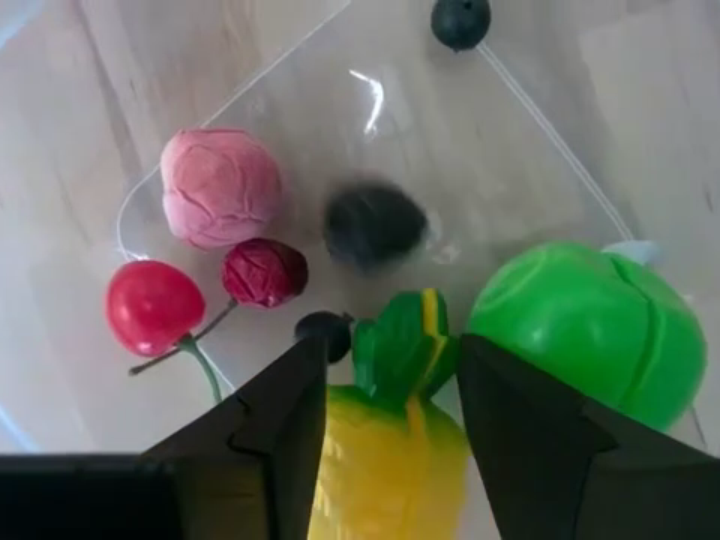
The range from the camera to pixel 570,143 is 5.5 inches.
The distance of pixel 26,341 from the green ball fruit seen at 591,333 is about 6.2 inches.
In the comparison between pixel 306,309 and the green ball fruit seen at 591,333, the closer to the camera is the green ball fruit seen at 591,333.
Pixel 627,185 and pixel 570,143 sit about 0.8 inches from each other.
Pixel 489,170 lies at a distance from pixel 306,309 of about 2.6 inches.
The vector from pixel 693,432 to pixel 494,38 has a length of 5.1 inches.
